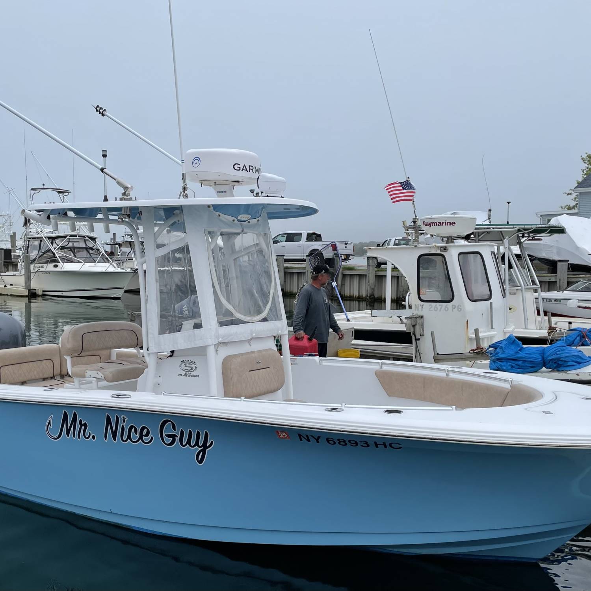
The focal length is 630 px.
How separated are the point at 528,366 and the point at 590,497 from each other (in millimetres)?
2839

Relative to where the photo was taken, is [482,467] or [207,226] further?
[207,226]

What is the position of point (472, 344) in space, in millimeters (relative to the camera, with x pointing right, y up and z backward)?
(2411, -668, -8539)

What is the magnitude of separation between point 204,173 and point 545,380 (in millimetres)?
2993

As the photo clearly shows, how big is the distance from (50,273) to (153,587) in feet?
81.9

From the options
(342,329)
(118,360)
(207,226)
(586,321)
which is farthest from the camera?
(586,321)

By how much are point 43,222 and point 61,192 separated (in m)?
16.1

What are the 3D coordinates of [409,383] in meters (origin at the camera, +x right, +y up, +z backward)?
(0.94, -0.73, -5.17)

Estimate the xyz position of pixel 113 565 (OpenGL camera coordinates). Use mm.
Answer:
(-1254, -1861, -4316)

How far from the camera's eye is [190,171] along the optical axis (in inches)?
182

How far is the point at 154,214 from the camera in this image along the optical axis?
472cm

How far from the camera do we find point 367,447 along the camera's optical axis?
3742 mm

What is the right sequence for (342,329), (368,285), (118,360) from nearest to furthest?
1. (118,360)
2. (342,329)
3. (368,285)

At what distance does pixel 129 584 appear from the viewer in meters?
4.12

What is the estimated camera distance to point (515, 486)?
3709 mm

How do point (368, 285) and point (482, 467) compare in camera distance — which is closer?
point (482, 467)

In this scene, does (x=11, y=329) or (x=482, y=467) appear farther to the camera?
(x=11, y=329)

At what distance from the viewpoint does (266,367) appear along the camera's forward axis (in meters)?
4.76

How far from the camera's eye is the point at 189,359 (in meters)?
4.59

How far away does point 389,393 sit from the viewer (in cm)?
528

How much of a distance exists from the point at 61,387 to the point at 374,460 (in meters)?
2.49

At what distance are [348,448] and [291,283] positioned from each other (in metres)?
20.9

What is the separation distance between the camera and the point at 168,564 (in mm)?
4320
